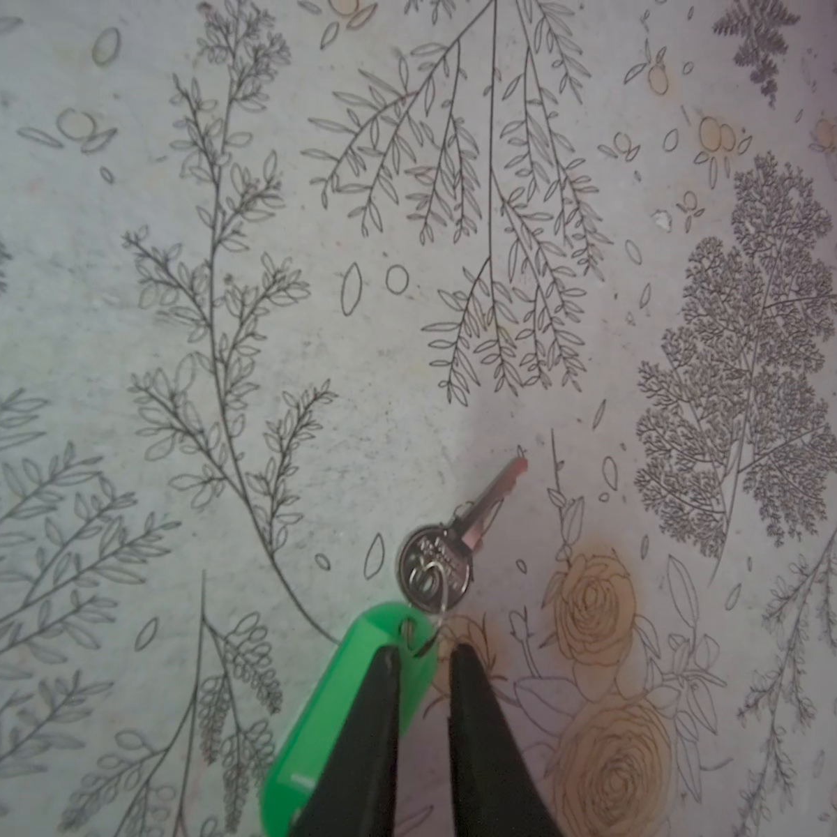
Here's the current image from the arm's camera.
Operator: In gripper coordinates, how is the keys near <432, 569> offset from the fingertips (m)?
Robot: 0.003m to the right / 0.008m up / 0.019m forward.
